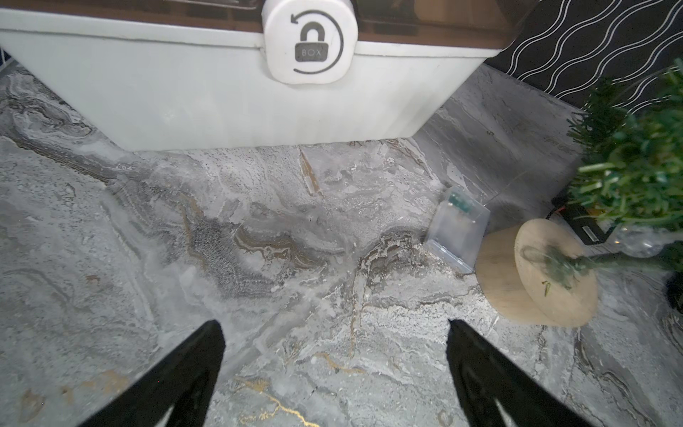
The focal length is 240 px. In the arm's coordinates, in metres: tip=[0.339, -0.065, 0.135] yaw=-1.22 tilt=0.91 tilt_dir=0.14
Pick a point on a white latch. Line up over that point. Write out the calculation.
White latch: pixel (309, 29)
Going straight down, the gripper lands at: (299, 324)
Offset right in the picture ≈ -0.020 m (measured parallel to the ground, though from here the point appears right of the landing spot)
Offset up in the picture ≈ 0.133 m
Picture right, in the arm's axes = (cos(yaw), sin(yaw)) = (cos(-1.22), sin(-1.22)) = (0.344, -0.939)
Picture up, in the arm's axes = (-sin(yaw), cos(yaw)) = (0.939, 0.344)
Move = offset right * picture right + offset up * picture up = -0.020 * (0.344, -0.939) + 0.133 * (0.939, 0.344) = (0.118, 0.065) m
Target = tip + move = (0.339, -0.065) + (0.118, 0.065) = (0.457, 0.000) m
Distance to move = sqrt(0.118^2 + 0.065^2) = 0.135 m
Lined up to begin with (within 0.02 m)? 0.135 >= 0.02, so no
